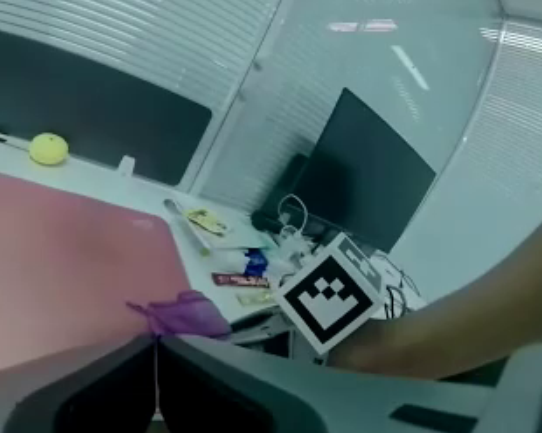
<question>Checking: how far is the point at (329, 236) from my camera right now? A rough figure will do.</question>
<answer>0.95 m.</answer>
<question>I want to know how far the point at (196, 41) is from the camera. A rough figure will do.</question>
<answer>Looks like 0.56 m.</answer>
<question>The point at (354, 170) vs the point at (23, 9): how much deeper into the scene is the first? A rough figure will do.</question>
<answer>Estimated 0.52 m.</answer>
